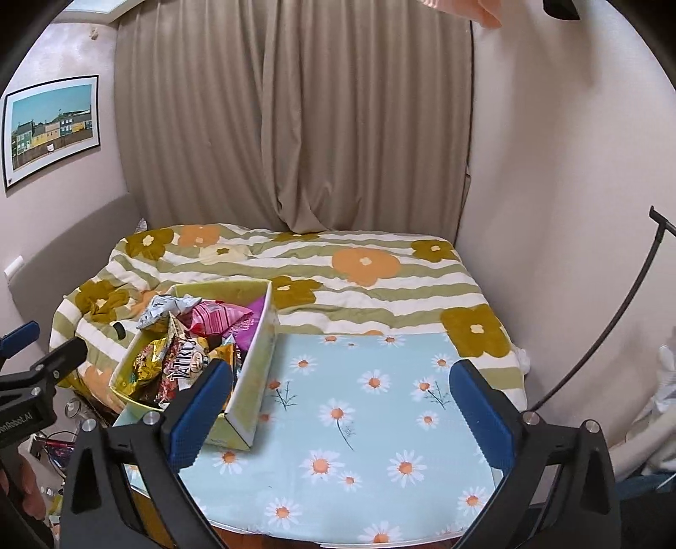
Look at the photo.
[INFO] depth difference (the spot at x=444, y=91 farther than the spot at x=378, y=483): 66.1cm
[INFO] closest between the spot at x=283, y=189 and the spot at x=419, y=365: the spot at x=419, y=365
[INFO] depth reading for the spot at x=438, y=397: 41.0cm
